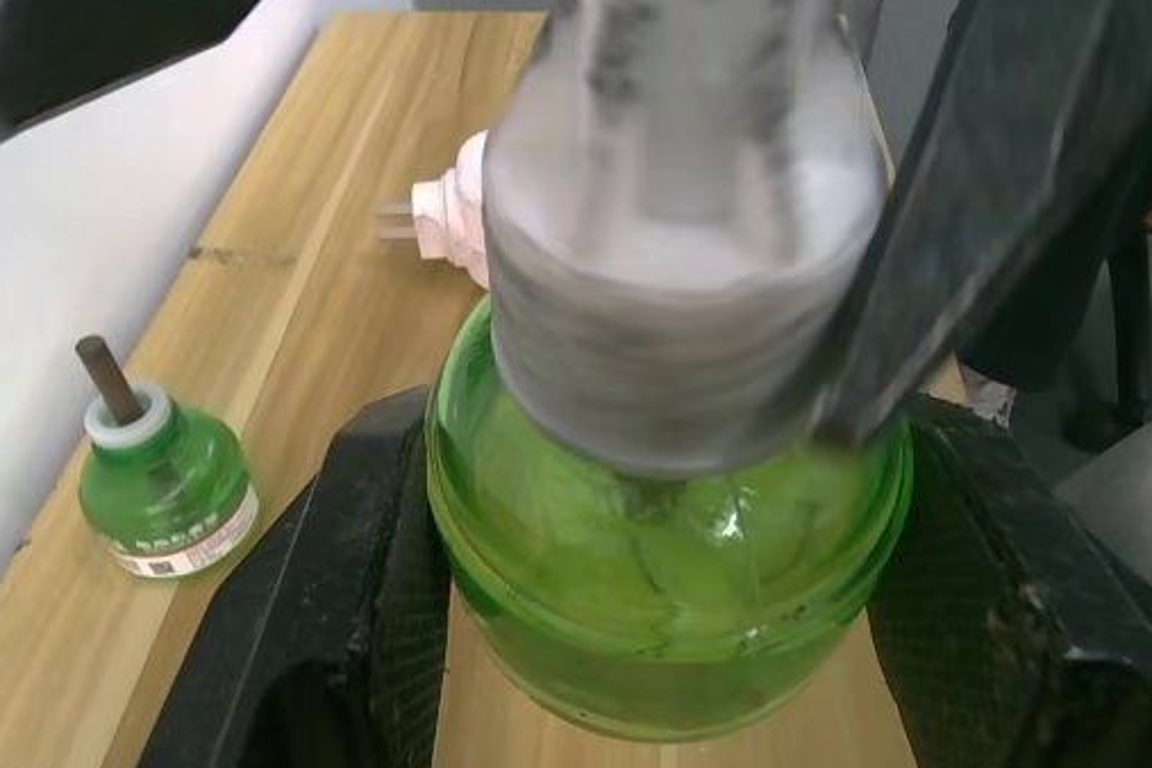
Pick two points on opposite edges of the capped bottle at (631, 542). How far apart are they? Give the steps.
Physical span ~ 3.7 cm
Edge pixels: (427, 484), (862, 608)
Span in the image = sqrt((862 - 427)**2 + (608 - 484)**2) = 452 px
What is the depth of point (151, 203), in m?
0.341
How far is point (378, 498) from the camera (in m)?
0.070
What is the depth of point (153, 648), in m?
0.231
